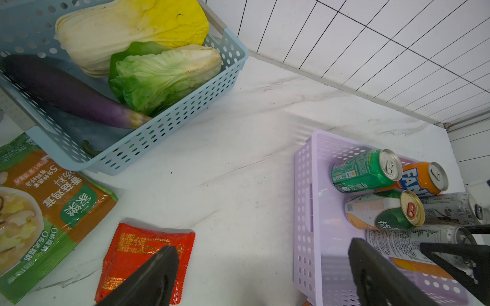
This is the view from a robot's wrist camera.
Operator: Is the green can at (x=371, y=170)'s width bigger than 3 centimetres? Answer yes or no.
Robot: Yes.
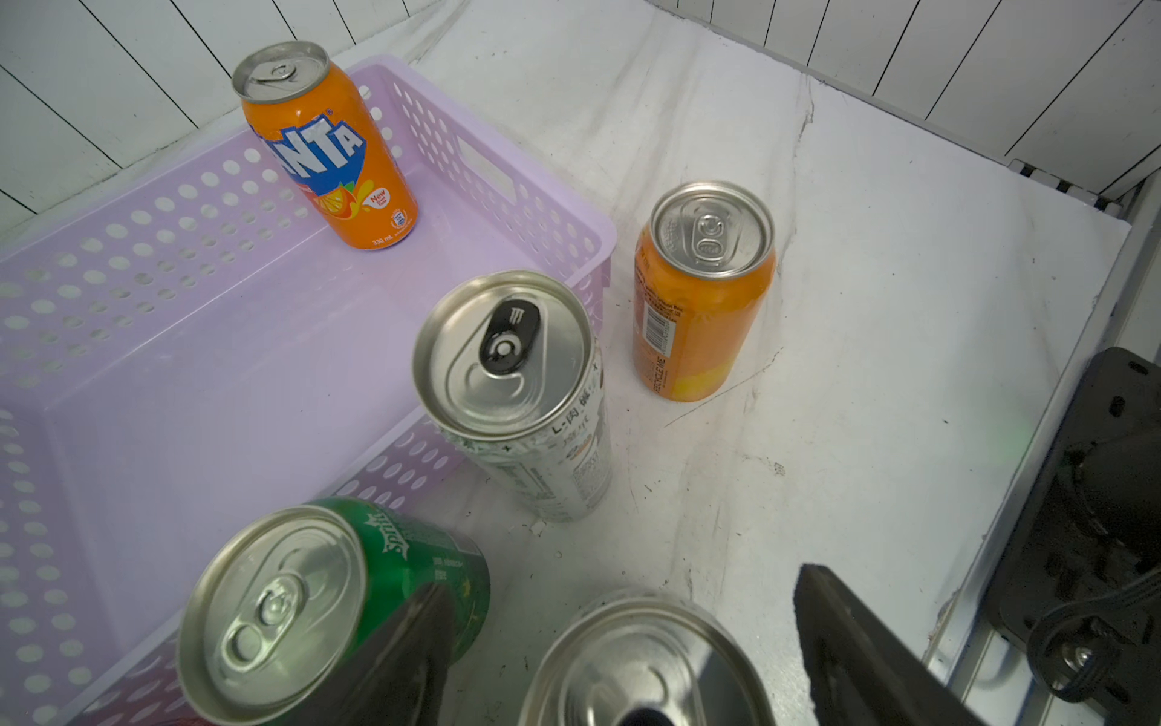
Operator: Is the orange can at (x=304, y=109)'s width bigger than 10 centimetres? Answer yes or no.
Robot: No.
